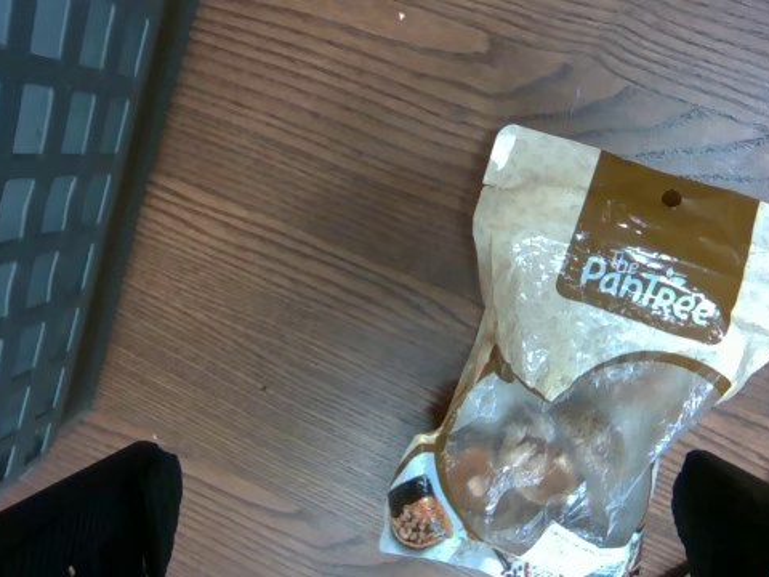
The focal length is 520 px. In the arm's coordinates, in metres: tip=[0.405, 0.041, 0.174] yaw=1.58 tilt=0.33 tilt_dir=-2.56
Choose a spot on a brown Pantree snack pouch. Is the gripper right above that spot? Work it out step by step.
Brown Pantree snack pouch: at (656, 279)
Spot straight below the gripper: (482, 303)
Error right in the image ≈ 0.071 m
Error up in the image ≈ 0.017 m
Image right, in the arm's axes = (cos(yaw), sin(yaw)) = (cos(1.58), sin(1.58)) = (-0.009, 1.000)
Image up, in the arm's axes = (-sin(yaw), cos(yaw)) = (-1.000, -0.009)
Move = error right × image right + error up × image up = 0.071 × (-0.009, 1.000) + 0.017 × (-1.000, -0.009) = (-0.018, 0.071) m
Target = tip + move = (0.405, 0.041) + (-0.018, 0.071) = (0.387, 0.112) m
Length of the move = √((-0.018)² + 0.071²) = 0.073 m
Lined up (within 0.02 m)? 0.073 ≥ 0.02, so no
